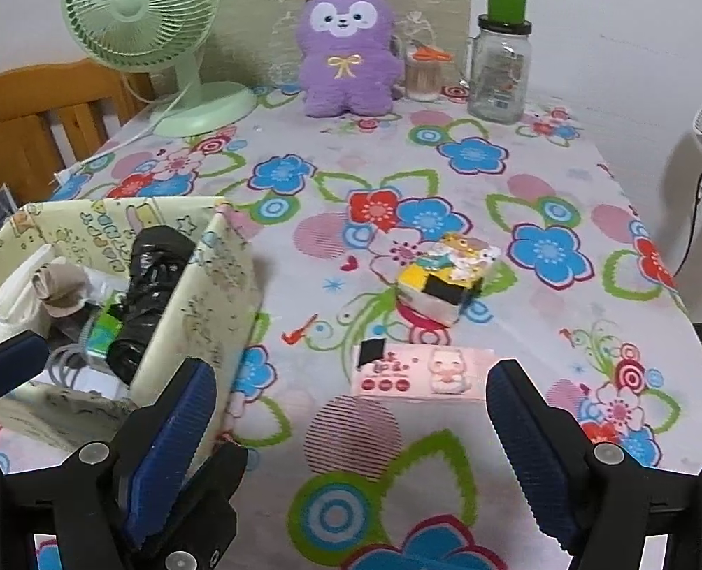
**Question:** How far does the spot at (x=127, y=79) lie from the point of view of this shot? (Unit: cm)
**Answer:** 62.6cm, roughly.

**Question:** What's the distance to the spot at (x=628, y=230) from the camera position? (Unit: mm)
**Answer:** About 369mm from the camera.

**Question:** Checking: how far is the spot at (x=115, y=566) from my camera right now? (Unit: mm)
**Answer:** I'd say 48mm.

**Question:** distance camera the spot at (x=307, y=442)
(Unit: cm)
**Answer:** Estimated at 25.0cm.

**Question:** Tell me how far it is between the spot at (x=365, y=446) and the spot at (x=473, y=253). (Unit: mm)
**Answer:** Looks like 166mm.

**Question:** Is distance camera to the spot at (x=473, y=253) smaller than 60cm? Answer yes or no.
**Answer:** yes

